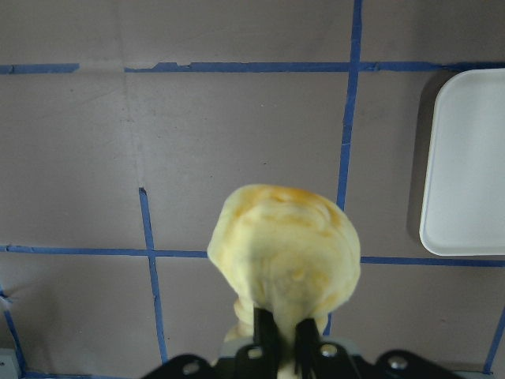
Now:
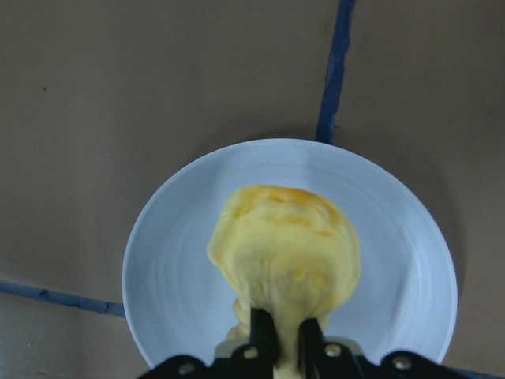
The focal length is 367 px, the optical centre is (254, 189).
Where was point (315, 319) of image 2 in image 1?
on the gripper
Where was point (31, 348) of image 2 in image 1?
out of view
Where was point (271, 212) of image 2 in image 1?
moved
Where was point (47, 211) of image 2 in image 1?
out of view
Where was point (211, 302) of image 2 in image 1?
[74, 48]
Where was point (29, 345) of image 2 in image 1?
out of view
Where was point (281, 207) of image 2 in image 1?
moved
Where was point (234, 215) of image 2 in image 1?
moved
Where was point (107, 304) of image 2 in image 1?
[12, 68]
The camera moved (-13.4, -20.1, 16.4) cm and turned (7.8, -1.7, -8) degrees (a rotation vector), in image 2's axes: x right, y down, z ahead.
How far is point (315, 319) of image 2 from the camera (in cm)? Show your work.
Match in image 1: it moves with the camera, so can't triangulate
Depth by eye: about 13.9 cm
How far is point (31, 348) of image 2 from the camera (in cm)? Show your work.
Match in image 1: out of view, so can't triangulate
Depth by eye: about 29.4 cm
